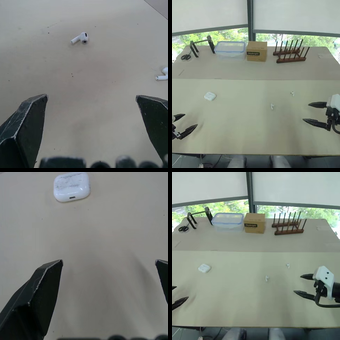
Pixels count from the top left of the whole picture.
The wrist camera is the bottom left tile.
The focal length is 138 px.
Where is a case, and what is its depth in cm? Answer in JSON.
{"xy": [72, 186], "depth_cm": 18.0}
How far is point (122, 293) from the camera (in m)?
0.12
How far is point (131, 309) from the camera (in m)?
0.12
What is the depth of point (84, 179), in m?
0.18
